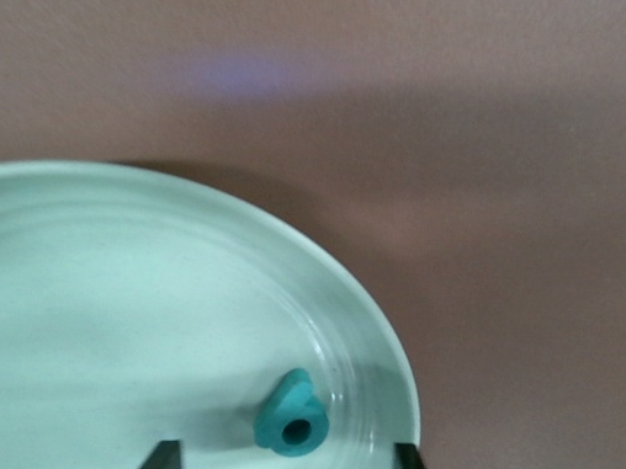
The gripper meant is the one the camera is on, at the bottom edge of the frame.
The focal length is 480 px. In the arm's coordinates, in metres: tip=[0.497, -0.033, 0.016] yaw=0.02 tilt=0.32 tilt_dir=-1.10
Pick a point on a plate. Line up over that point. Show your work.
Plate: at (117, 309)
Where the gripper would land: (287, 441)
Gap right in the picture ≈ -0.052 m
Gap up in the picture ≈ 0.055 m
Picture right, in the arm's axes = (cos(yaw), sin(yaw)) = (cos(0.02), sin(0.02)) = (1.000, 0.020)
Picture up, in the arm's axes = (-sin(yaw), cos(yaw)) = (-0.020, 1.000)
Move = gap right * picture right + gap up * picture up = -0.052 * (1.000, 0.020) + 0.055 * (-0.020, 1.000) = (-0.053, 0.054) m
Goal = tip + move = (0.497, -0.033) + (-0.053, 0.054) = (0.444, 0.021) m
Distance to move = sqrt((-0.053)^2 + 0.054^2) = 0.076 m
Lined up already (within 0.02 m)? 0.076 >= 0.02, so no
